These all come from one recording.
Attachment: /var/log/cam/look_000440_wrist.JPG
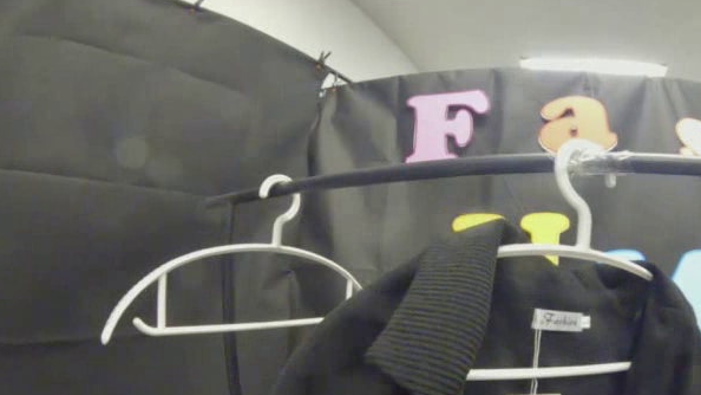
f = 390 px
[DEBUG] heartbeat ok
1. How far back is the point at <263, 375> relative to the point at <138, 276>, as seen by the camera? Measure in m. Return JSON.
{"value_m": 0.18}
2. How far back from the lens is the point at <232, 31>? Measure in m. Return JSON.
{"value_m": 1.19}
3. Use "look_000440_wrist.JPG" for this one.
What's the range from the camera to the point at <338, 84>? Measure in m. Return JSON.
{"value_m": 1.64}
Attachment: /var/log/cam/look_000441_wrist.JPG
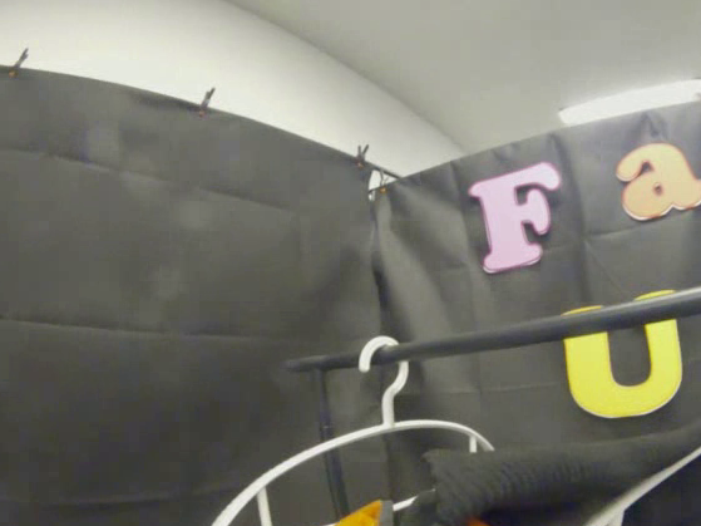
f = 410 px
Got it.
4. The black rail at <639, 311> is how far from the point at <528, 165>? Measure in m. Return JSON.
{"value_m": 1.05}
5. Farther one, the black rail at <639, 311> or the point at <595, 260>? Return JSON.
{"value": "point at <595, 260>"}
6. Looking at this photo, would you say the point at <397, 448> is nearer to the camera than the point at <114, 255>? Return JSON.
{"value": false}
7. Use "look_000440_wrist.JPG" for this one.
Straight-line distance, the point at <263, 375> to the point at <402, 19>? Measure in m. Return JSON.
{"value_m": 2.89}
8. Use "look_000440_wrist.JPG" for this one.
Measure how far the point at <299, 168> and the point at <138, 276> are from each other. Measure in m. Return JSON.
{"value_m": 0.70}
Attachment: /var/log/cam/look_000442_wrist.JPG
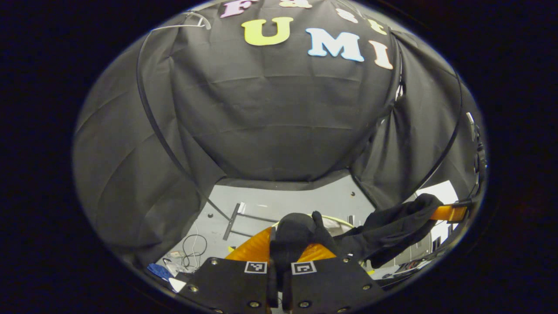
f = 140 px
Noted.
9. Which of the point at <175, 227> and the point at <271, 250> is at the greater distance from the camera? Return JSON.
{"value": "point at <175, 227>"}
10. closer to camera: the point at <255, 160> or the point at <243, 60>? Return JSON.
{"value": "point at <243, 60>"}
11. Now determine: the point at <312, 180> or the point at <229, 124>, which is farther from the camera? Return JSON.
{"value": "point at <312, 180>"}
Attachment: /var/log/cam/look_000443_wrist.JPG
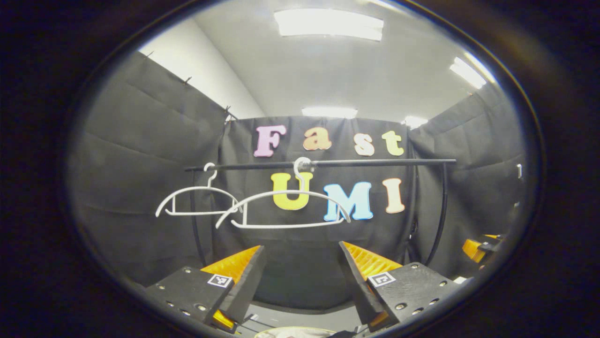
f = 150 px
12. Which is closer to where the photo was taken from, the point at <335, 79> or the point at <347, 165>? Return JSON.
{"value": "point at <347, 165>"}
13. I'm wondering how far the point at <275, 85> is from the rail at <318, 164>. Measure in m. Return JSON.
{"value_m": 2.79}
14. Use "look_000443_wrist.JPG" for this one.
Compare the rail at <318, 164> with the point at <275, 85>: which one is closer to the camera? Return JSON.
{"value": "rail at <318, 164>"}
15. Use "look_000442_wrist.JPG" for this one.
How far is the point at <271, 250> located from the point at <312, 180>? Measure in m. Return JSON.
{"value_m": 1.07}
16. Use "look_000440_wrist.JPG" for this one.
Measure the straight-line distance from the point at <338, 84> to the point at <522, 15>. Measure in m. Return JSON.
{"value_m": 1.77}
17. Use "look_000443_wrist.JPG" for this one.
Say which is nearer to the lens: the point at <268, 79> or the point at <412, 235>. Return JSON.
{"value": "point at <412, 235>"}
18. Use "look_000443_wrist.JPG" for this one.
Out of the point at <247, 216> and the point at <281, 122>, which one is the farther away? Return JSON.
{"value": "point at <281, 122>"}
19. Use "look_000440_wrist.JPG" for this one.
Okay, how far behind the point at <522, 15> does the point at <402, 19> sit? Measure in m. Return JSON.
{"value_m": 0.38}
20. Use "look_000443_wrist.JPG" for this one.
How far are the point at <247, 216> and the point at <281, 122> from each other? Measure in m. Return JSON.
{"value_m": 0.99}
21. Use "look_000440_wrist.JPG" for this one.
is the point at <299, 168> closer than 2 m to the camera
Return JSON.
{"value": true}
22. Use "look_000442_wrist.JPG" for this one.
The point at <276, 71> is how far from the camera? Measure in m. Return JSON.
{"value_m": 0.61}
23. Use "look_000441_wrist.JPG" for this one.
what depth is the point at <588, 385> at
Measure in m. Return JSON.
{"value_m": 0.76}
